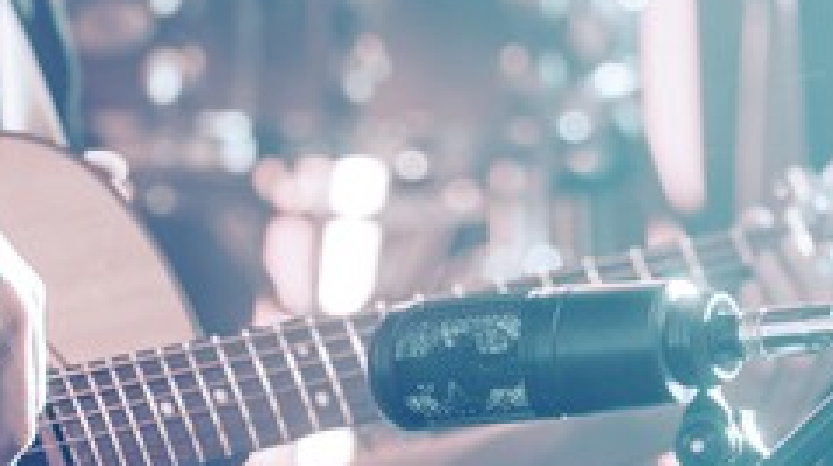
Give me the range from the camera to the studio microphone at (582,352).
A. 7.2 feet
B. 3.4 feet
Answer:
B
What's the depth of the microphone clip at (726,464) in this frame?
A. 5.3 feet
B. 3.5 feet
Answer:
B
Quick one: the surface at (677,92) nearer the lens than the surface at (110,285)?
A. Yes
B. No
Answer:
B
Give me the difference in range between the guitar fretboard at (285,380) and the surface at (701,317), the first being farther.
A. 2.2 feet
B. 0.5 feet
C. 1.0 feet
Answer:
C
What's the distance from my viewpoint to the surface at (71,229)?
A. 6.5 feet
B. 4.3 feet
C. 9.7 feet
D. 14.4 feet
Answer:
B
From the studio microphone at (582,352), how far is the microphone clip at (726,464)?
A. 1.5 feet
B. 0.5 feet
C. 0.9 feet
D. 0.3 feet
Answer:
D
